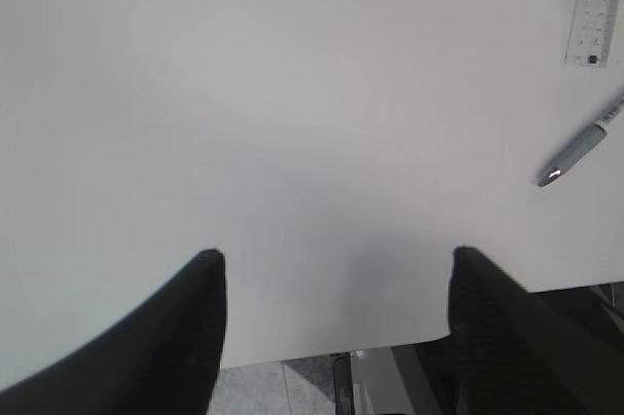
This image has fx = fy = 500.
Query: how far is the hand from the blue pen at (x=601, y=133) at the finger tips
Use cm.
Result: 29.2 cm
